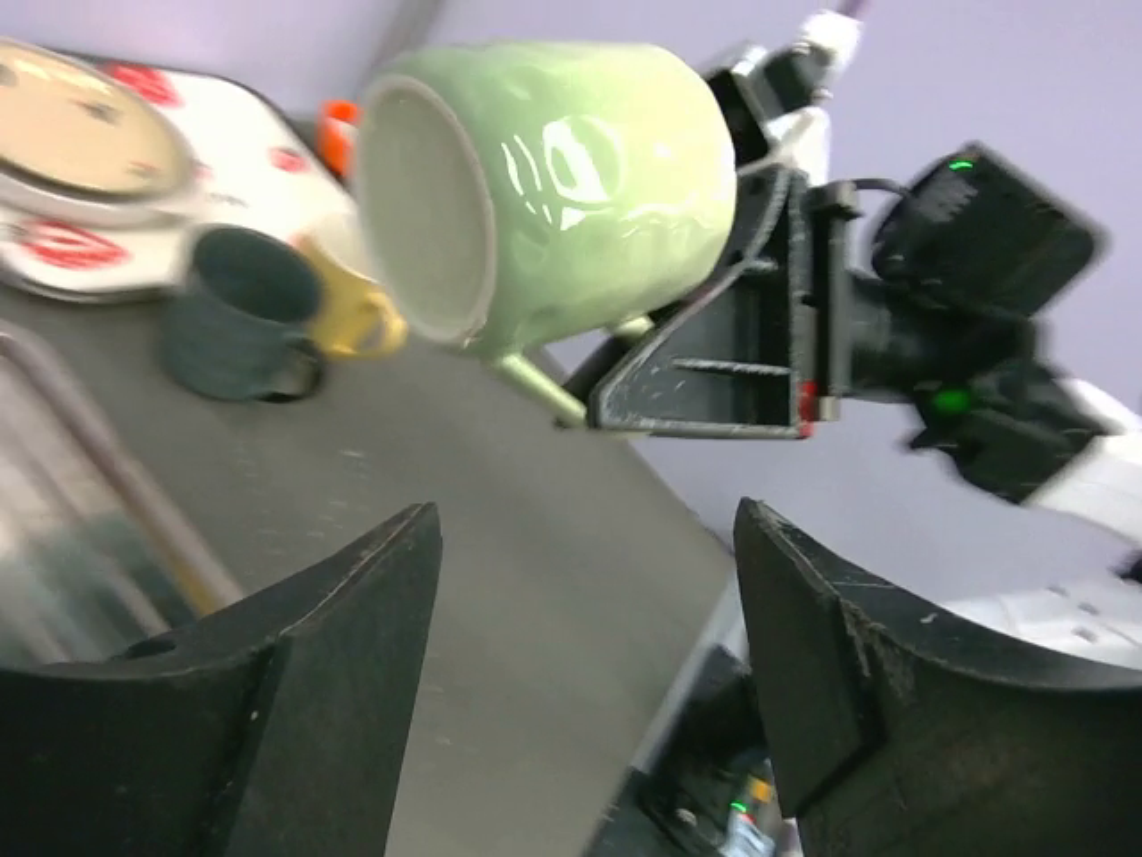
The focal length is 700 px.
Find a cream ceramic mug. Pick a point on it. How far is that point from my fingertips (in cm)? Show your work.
Where the fingertips would meet: pixel (584, 519), depth: about 14.9 cm
Cream ceramic mug: pixel (359, 322), depth: about 53.1 cm
Ahead = object depth - fingertip depth = 53.1 - 14.9 = 38.2 cm
Right of the fingertips: about -16.9 cm
Down from the fingertips: about -10.1 cm
Straight-line distance = sqrt(ahead^2 + right^2 + down^2) = sqrt(38.2^2 + (-16.9)^2 + (-10.1)^2) = 43.0 cm
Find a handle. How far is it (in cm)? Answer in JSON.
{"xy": [311, 361], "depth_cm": 48.7}
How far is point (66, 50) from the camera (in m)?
0.591
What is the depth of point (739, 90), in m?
0.274
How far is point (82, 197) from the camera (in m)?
0.487
